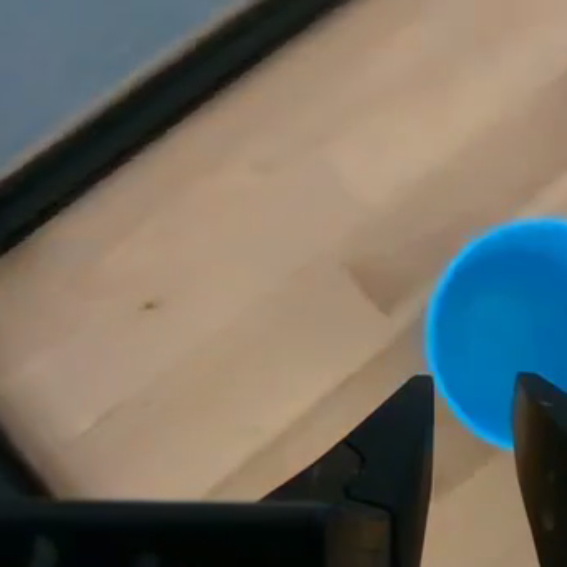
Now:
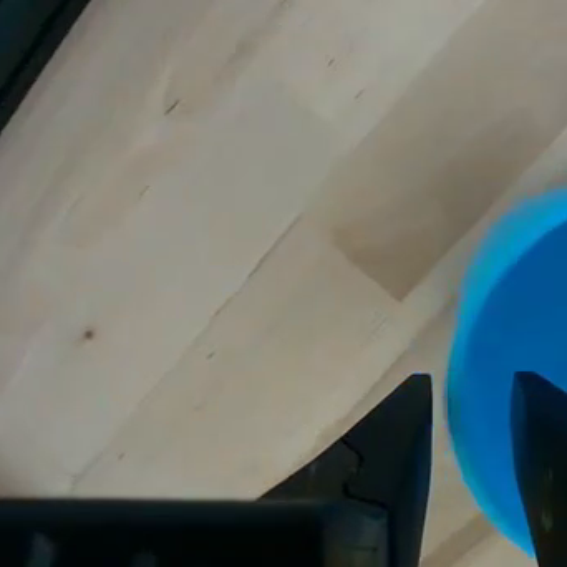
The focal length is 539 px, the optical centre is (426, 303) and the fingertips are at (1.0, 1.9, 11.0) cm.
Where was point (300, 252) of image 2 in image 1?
[321, 272]
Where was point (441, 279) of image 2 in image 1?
[416, 301]
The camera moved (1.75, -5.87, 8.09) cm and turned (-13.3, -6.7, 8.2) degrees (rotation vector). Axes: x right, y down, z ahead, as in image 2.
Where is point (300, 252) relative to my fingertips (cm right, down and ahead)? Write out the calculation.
In image 1: (321, 272)
Lens distortion: small
Corrected for the turn = (321, 272) rotated by (13.3, 6.7, -8.2) degrees = (370, 156)
Shift in y = 156 − 252 = -96 px
Pixels from centre = 156 − 303 = -147 px
Depth = (focal length × move down − pixels from centre × move ahead) ÷ shift = (539 × (-5.87) − (-147) × 8.09) ÷ (-96) = (-3163.93 − (-1189.23)) ÷ (-96) = -1974.7 ÷ (-96) = 20.6 cm
Right of the camera = (x − centre x) × depth ÷ focal length = (300 − 426) × 20.6 ÷ 539 = -4.8 cm
Down from the camera = (y − centre y) × depth ÷ focal length = (252 − 303) × 20.6 ÷ 539 = -1.9 cm
Offset = (right, down, depth) − fingertips = (-4.8, -1.9, 20.6) − (1.0, 1.9, 11.0) = (-5.8, -3.8, 9.6) cm
Between the fingers? no
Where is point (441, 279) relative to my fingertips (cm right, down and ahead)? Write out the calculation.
In image 1: (416, 301)
Lens distortion: small
Corrected for the turn = (416, 301) rotated by (13.3, 6.7, -8.2) degrees = (471, 170)
Shift in y = 170 − 279 = -109 px
Pixels from centre = 170 − 303 = -133 px
Depth = (focal length × move down − pixels from centre × move ahead) ÷ shift = (539 × (-5.87) − (-133) × 8.09) ÷ (-109) = (-3163.93 − (-1075.97)) ÷ (-109) = -2087.96 ÷ (-109) = 19.2 cm
Right of the camera = (x − centre x) × depth ÷ focal length = (441 − 426) × 19.2 ÷ 539 = 0.5 cm
Down from the camera = (y − centre y) × depth ÷ focal length = (279 − 303) × 19.2 ÷ 539 = -0.9 cm
Offset = (right, down, depth) − fingertips = (0.5, -0.9, 19.2) − (1.0, 1.9, 11.0) = (-0.5, -2.8, 8.2) cm
Between the fingers? no
